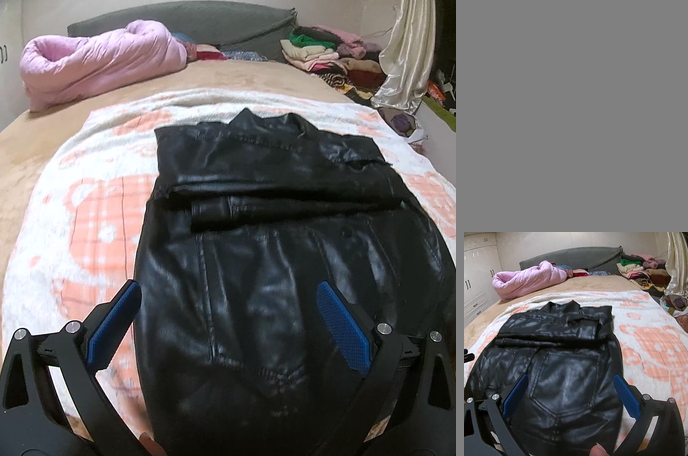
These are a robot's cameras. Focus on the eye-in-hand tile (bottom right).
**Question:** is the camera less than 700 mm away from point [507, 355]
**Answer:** Yep.

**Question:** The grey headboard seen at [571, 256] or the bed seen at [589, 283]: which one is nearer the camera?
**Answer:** The bed.

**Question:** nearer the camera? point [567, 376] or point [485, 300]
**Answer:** Point [567, 376].

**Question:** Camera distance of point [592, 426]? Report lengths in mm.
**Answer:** ~131 mm.

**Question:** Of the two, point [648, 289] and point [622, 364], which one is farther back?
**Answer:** Point [648, 289].

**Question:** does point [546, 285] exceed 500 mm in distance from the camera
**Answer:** Yep.

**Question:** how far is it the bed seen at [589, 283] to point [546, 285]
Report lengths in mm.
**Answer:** ~478 mm.

